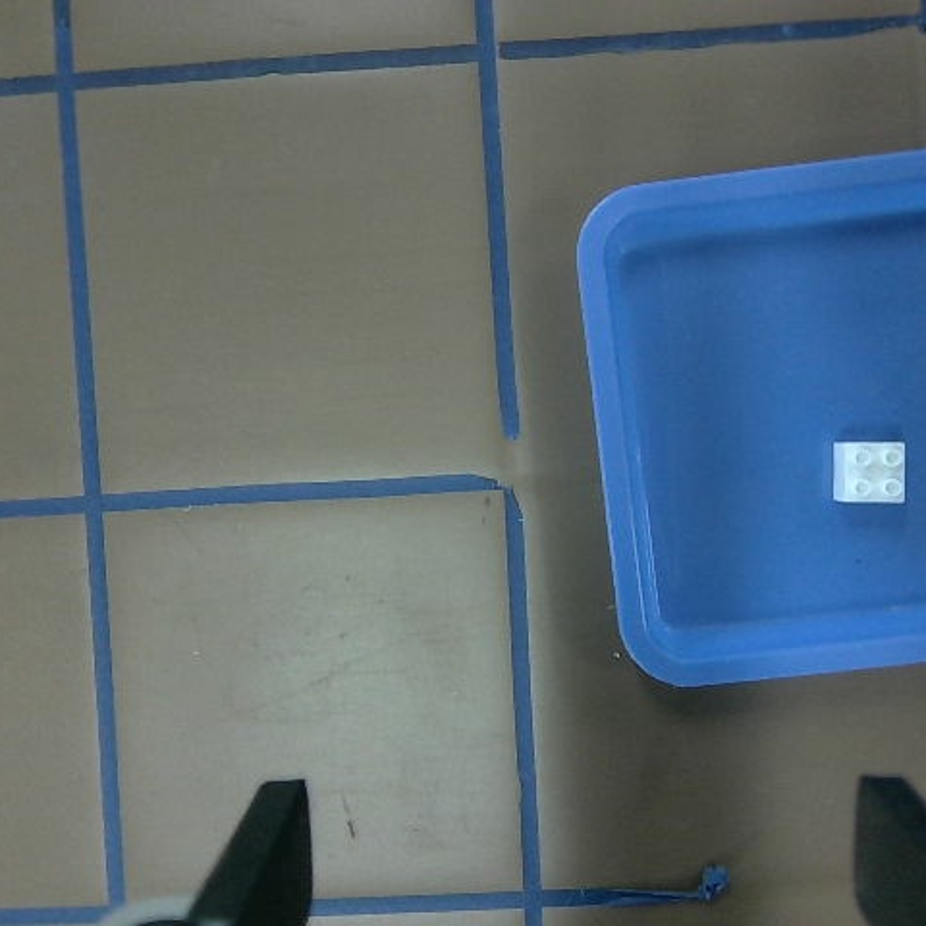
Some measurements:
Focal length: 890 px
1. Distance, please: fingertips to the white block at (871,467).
roughly 371 millimeters
